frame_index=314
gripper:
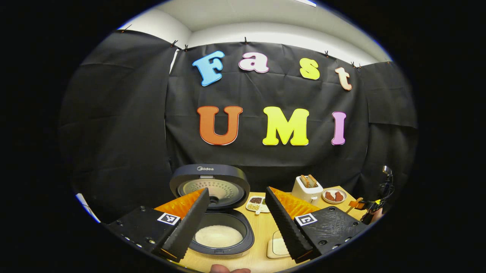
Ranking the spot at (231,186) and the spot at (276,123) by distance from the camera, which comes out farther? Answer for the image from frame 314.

spot at (276,123)

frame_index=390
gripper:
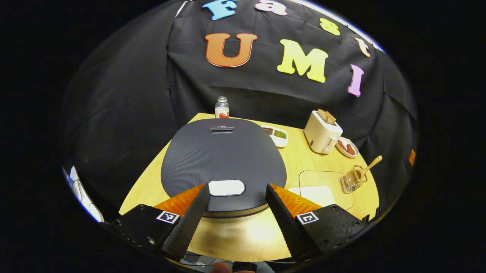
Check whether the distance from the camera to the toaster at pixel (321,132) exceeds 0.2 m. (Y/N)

Y

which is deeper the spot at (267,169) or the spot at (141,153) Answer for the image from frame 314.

spot at (267,169)

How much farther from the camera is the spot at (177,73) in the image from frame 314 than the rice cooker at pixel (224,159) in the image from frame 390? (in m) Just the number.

0.561

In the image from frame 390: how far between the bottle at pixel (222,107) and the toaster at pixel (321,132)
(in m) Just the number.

0.442

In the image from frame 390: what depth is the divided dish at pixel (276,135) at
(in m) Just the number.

0.591

